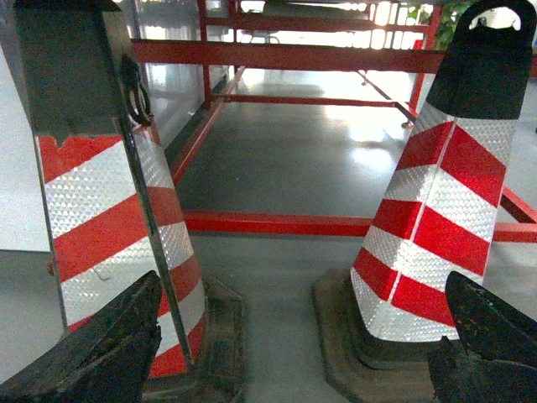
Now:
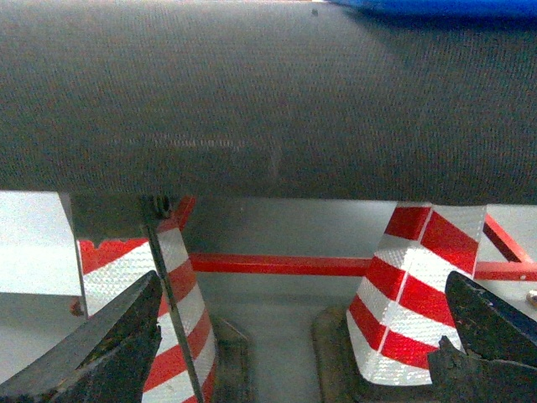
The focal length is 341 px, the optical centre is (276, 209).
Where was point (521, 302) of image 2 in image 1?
[534, 270]
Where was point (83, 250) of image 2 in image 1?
[43, 150]
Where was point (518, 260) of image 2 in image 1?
[532, 221]
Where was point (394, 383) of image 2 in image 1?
[405, 338]
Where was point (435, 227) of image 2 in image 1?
[458, 146]
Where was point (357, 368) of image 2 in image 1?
[363, 325]
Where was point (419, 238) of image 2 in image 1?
[439, 161]
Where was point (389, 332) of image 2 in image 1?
[401, 277]
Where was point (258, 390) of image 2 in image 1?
[253, 353]
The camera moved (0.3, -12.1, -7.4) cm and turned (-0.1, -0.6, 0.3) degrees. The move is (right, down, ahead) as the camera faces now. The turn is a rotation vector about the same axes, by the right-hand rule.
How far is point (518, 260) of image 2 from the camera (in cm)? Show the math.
Match in image 1: (532, 221)
Lens distortion: small
Corrected for the turn = (532, 221) rotated by (0.1, 0.6, -0.3) degrees = (538, 219)
Disparity in y = 219 − 260 = -41 px
Pixels from centre = 219 − 209 = 10 px
Depth = (focal length × move down − pixels from centre × move ahead) / disparity = (341 × (-12.1) − 10 × (-7.4)) / (-41) = (-4126.1 − (-74)) / (-41) = -4052.1 / (-41) = 98.8 cm
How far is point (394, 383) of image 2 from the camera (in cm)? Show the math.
Match in image 1: (405, 338)
Lens distortion: small
Corrected for the turn = (405, 338) rotated by (0.1, 0.6, -0.3) degrees = (410, 337)
Disparity in y = 337 − 383 = -46 px
Pixels from centre = 337 − 209 = 128 px
Depth = (focal length × move down − pixels from centre × move ahead) / disparity = (341 × (-12.1) − 128 × (-7.4)) / (-46) = (-4126.1 − (-947.2)) / (-46) = -3178.9 / (-46) = 69.1 cm
